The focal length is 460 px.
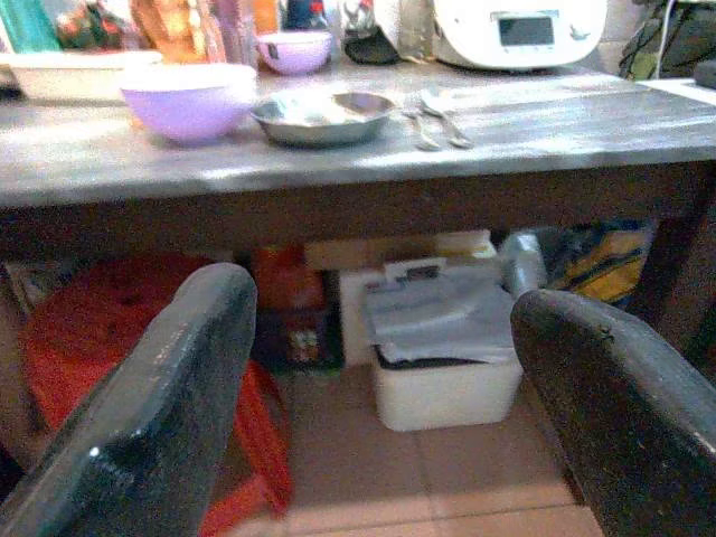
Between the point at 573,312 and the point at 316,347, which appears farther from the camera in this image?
the point at 316,347

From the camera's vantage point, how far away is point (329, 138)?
0.445 metres

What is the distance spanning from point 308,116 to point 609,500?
0.512 metres

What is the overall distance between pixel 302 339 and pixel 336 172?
2.542 feet

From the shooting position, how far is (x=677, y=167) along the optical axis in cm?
45.6

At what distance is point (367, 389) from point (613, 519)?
1090 millimetres

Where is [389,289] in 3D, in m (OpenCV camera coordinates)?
(0.060, 0.044, 1.009)

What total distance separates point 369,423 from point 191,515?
102.5cm

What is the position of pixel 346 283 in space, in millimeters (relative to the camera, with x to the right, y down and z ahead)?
(-37, 32, 1022)

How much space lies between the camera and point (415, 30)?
0.962 m

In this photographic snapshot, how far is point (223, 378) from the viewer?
0.080m

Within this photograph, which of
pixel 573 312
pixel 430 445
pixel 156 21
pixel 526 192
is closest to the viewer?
pixel 573 312

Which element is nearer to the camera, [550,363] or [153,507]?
[153,507]

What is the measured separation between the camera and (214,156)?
45.2 cm

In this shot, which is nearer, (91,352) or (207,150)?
(207,150)

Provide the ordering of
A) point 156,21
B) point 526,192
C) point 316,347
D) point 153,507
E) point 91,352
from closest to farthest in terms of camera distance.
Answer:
1. point 153,507
2. point 526,192
3. point 91,352
4. point 156,21
5. point 316,347

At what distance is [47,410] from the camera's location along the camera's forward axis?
2.127 ft

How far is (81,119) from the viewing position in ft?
1.970

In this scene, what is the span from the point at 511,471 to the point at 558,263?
0.468 m

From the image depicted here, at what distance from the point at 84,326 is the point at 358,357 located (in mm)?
662

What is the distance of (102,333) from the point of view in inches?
24.87

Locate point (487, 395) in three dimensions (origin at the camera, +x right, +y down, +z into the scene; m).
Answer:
(0.268, 0.272, 0.984)

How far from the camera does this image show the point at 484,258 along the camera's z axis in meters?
1.066
